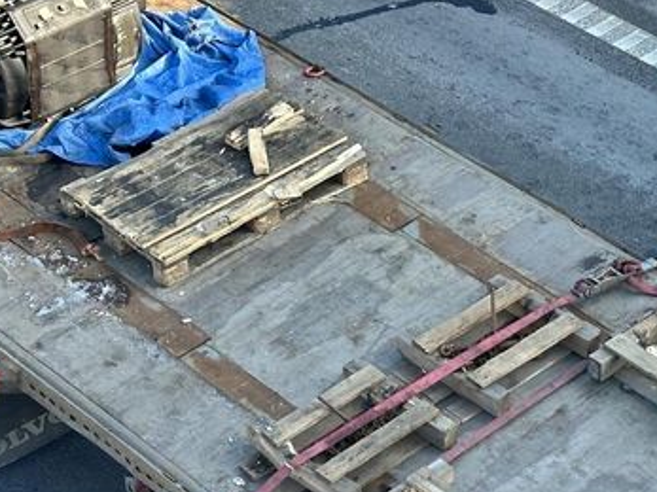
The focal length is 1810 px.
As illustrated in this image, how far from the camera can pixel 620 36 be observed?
44.5 feet

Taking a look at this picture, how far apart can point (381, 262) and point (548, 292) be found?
2.86 feet

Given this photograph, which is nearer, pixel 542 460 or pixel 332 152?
pixel 542 460

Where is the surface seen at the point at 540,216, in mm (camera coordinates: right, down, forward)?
(1113, -154, 9485)

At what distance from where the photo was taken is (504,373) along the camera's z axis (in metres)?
8.38

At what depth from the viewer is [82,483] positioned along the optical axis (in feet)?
33.5

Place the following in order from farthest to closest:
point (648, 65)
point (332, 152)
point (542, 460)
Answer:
point (648, 65) → point (332, 152) → point (542, 460)

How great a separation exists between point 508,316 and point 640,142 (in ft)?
13.4

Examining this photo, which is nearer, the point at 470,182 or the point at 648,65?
the point at 470,182

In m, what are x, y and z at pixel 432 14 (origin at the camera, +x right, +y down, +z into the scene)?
(0.80, -1.77, 13.83)

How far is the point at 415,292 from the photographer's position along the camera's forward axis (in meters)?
9.06

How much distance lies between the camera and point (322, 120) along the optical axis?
10.2m

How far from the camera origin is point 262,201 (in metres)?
9.39

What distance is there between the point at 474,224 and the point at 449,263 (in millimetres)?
347

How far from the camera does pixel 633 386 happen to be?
8.41 m

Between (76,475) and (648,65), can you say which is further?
(648,65)

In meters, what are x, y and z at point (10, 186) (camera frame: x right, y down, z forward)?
(-1.72, -0.32, 9.94)

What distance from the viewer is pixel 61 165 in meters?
10.1

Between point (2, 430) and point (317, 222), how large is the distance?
2087 millimetres

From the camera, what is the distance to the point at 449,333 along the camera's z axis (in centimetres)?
864

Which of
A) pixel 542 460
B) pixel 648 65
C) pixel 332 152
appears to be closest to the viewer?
pixel 542 460

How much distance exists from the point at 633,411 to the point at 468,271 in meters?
1.25

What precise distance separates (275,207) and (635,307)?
1930mm
